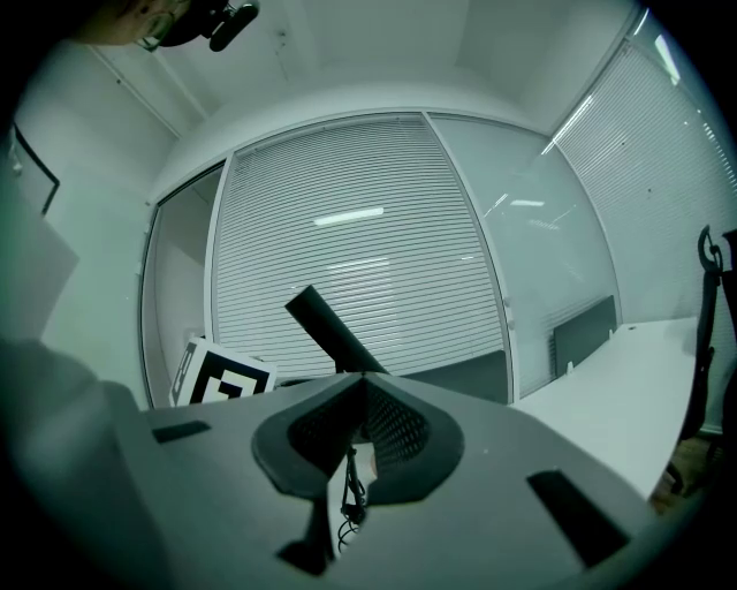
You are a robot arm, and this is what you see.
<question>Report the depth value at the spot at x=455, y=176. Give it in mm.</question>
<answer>684 mm.</answer>
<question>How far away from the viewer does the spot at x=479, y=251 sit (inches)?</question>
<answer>24.9 in.</answer>
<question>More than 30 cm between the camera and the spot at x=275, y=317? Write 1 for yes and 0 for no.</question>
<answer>1</answer>
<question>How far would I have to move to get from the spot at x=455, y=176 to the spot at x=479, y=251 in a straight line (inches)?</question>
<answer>15.1 in.</answer>
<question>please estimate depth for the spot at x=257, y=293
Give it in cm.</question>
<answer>64.5 cm.</answer>
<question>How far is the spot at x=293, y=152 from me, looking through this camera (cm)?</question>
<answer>75.6 cm.</answer>
